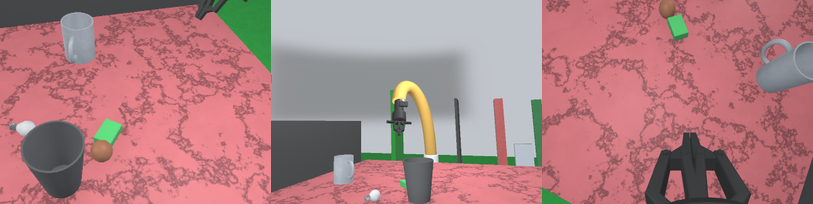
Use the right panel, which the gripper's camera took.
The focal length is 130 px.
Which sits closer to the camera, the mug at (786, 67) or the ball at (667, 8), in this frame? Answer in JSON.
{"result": "mug"}
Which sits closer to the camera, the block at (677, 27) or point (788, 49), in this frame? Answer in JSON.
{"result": "point (788, 49)"}
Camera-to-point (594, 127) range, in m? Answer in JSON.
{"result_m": 0.274}
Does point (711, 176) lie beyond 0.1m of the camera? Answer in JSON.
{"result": true}
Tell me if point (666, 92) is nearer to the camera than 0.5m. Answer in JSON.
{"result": true}
